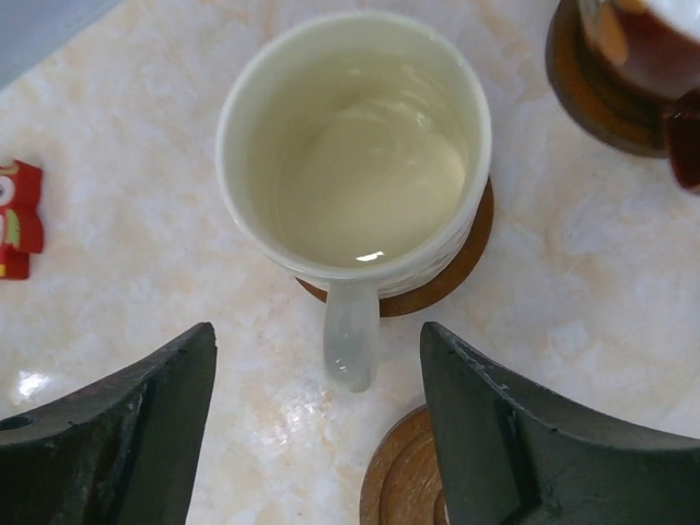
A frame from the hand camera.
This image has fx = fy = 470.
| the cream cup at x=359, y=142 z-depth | 8 inches |
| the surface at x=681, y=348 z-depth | 9 inches |
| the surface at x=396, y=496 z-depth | 9 inches |
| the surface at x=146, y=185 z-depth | 11 inches |
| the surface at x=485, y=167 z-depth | 6 inches |
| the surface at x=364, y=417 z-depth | 9 inches |
